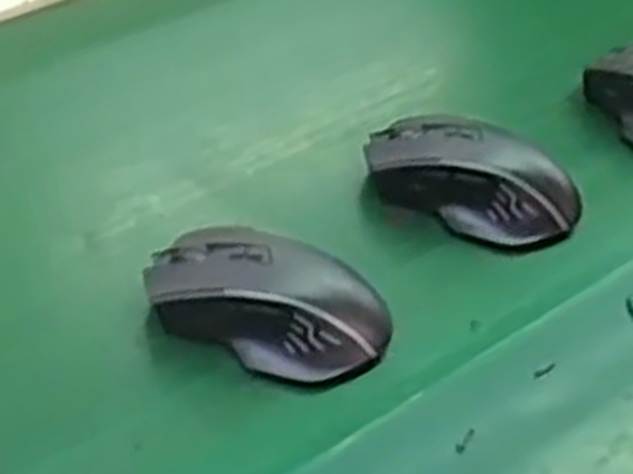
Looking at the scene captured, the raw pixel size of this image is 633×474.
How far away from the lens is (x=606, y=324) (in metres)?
0.565

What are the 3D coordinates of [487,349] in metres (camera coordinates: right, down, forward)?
(0.082, 0.054, 0.547)

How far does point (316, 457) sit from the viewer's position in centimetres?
47.8

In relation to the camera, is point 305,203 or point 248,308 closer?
point 248,308

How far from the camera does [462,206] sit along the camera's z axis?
0.614 m

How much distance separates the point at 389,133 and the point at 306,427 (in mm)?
213

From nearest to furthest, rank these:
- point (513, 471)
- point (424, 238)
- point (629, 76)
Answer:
point (513, 471) < point (424, 238) < point (629, 76)

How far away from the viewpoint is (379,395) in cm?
51.7

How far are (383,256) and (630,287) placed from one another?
125mm

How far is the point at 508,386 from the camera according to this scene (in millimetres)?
527

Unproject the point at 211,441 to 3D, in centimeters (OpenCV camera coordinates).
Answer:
(-4.5, 8.8, 47.9)

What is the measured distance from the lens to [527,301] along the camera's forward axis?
22.65 inches

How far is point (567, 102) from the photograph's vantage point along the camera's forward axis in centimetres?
73.9

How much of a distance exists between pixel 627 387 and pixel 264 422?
169 millimetres

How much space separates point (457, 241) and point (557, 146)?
12.6 cm

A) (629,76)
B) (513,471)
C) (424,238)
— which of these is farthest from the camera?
(629,76)

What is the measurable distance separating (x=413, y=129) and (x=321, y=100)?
7.7cm

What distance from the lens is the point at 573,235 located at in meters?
0.629

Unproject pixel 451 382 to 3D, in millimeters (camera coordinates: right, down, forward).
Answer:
(62, 68, 526)

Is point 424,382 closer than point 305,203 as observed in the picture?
Yes

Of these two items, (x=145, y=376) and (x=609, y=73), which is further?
(x=609, y=73)

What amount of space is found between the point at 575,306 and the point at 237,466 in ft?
0.655

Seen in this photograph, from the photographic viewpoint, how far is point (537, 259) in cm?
61.0
